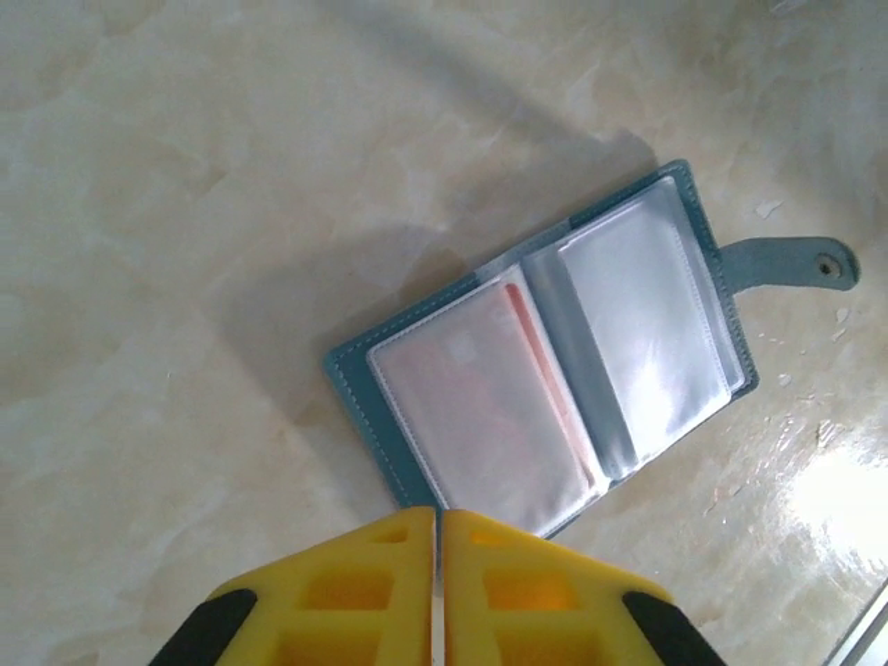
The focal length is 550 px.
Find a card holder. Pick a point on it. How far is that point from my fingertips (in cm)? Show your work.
Where the fingertips would meet: at (439, 536), depth ≈ 9.4 cm
Card holder: at (516, 394), depth ≈ 19.7 cm
Ahead = object depth − fingertip depth = 19.7 − 9.4 = 10.3 cm
Right of the fingertips ≈ 2.9 cm
Down from the fingertips ≈ -1.4 cm
Distance = √(ahead² + right² + down²) = √(10.3² + 2.9² + (-1.4)²) = 10.8 cm
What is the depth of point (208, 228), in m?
0.158
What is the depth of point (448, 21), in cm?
17.8
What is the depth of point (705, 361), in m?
0.221
